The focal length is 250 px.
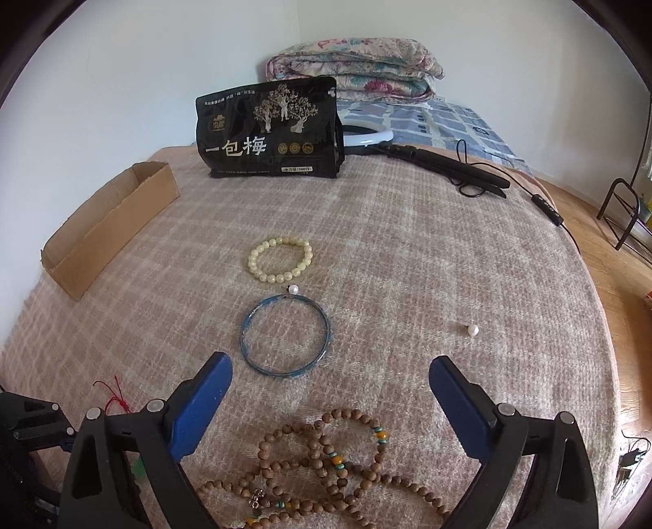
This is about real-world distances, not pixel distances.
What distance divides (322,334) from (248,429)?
3.40 inches

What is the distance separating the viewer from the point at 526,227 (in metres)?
0.255

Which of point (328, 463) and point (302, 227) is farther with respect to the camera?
point (302, 227)

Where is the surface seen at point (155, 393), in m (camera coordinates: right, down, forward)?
(-0.137, 0.087, 0.150)

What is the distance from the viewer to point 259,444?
0.126m

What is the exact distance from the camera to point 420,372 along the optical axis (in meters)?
0.156

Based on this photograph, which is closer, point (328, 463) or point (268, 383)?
point (328, 463)

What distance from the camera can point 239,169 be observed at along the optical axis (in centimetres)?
35.1

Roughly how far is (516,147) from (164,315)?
1802mm

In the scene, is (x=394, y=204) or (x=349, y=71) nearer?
(x=394, y=204)

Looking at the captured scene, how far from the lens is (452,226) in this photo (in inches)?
10.16

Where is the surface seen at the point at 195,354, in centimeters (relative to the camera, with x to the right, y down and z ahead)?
(-10.5, 5.6, 17.3)

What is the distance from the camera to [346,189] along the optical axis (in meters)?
0.312

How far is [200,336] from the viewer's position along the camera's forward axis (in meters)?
0.183

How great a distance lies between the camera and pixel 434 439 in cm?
12.6

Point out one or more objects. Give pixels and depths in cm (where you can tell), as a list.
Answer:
- cream bead bracelet (280,260)
- wooden floor (611,252)
- black snack bag (269,130): 30.8 cm
- cardboard box (110,228)
- blue bangle (285,335)

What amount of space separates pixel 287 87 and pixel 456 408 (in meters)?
0.373

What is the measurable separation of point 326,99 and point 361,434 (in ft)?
1.179
